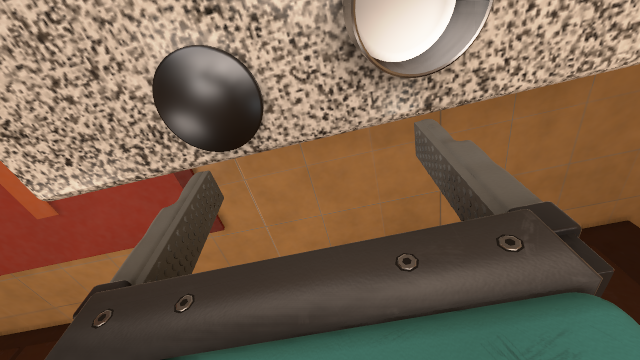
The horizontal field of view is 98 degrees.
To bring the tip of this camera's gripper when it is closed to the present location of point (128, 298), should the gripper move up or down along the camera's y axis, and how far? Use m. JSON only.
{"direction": "down", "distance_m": 0.039}

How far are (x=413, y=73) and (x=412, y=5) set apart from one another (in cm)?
8.2

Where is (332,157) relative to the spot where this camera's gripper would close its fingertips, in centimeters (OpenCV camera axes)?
(6.0, -9.1, 109.1)

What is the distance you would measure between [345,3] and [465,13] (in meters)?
0.112

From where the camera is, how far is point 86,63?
301 mm

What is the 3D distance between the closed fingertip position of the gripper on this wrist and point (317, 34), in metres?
0.202

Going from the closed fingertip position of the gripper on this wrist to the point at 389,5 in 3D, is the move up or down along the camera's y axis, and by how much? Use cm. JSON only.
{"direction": "up", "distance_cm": 16.5}

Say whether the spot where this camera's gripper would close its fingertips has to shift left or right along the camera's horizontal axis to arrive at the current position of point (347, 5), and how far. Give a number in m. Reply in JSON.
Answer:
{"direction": "right", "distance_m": 0.028}

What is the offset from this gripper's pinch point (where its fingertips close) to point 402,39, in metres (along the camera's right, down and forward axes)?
(0.092, -0.140, 0.143)

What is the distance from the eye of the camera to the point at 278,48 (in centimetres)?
29.9

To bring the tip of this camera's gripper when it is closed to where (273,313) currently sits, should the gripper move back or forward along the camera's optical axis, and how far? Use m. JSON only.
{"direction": "back", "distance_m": 0.097}

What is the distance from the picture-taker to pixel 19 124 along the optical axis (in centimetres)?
33.4

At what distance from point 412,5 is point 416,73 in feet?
0.269

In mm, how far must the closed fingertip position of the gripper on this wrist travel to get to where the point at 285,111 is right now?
202

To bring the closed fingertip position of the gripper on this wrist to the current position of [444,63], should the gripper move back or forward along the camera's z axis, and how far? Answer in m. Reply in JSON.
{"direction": "forward", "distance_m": 0.098}

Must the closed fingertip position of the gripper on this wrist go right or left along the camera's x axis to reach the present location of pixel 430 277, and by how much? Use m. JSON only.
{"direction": "right", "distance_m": 0.026}

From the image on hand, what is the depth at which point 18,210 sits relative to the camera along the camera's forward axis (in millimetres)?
1318

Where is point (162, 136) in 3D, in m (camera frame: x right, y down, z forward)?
(-0.198, -0.055, 0.349)

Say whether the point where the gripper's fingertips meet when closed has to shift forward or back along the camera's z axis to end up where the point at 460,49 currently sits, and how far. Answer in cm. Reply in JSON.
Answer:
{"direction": "forward", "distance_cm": 9.4}

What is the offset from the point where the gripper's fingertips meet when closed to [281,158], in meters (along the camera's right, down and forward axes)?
(-0.167, -0.086, 1.085)
